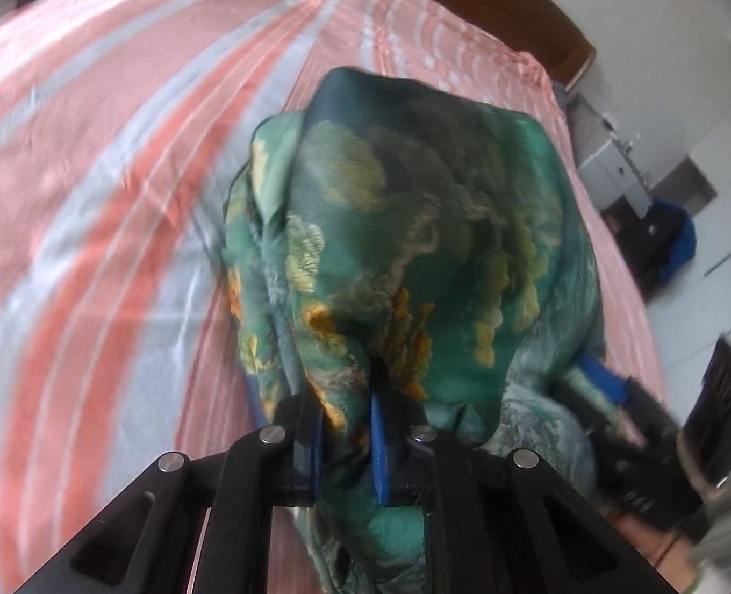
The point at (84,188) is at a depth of 0.14m.
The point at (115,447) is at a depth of 0.11m.
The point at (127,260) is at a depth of 0.14m.
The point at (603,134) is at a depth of 1.24m.
